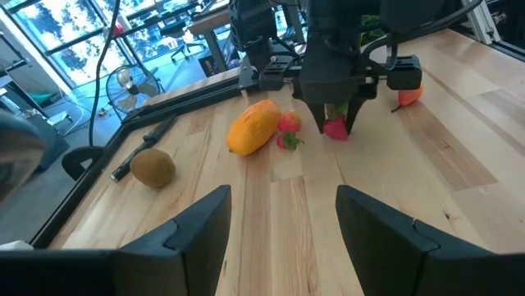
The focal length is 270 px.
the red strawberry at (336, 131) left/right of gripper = right
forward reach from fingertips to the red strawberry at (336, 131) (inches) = 10
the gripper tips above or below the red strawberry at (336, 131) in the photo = below
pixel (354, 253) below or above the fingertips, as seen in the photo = below
